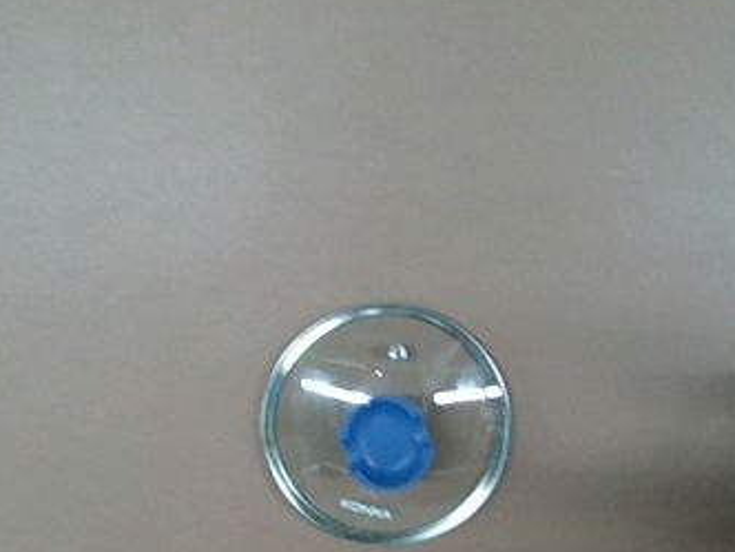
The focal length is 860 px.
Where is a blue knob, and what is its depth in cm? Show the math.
Position in the image: (386, 440)
Edges: (370, 402), (403, 486)
Span in pixels = sqrt((403 - 370)^2 + (486 - 402)^2) = 90 px
True span ≈ 5.8 cm
Distance = focal length * true span / span in pixels = 860 * 5.8 / 90 = 55.4 cm
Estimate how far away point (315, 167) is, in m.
0.573
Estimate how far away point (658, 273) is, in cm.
57.9
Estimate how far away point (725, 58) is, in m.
0.552
